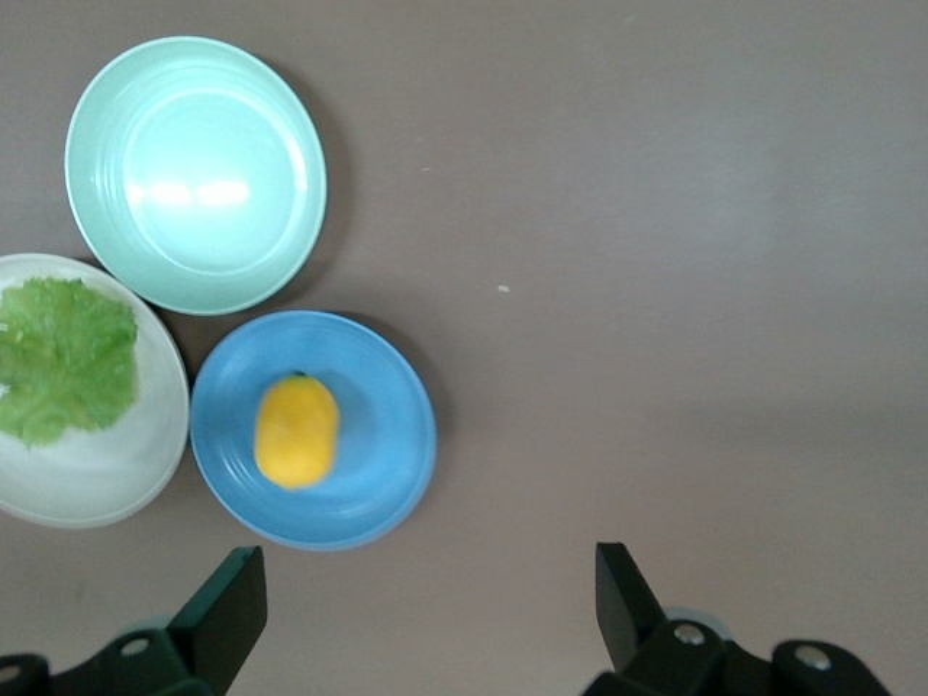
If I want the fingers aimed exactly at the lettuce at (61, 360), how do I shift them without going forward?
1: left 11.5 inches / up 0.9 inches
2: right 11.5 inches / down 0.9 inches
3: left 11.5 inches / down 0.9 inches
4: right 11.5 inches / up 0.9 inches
1
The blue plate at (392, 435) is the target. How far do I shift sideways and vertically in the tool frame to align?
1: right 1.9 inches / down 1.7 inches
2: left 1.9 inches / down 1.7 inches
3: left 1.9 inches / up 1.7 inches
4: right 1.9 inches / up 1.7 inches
2
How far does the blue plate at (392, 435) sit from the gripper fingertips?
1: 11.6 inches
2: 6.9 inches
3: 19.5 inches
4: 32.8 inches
1
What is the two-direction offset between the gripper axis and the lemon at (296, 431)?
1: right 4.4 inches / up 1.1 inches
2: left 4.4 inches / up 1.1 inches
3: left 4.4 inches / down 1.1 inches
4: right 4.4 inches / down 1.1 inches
3
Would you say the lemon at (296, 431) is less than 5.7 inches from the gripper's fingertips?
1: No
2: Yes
1
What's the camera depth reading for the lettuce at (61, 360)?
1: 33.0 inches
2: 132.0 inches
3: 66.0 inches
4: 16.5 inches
4
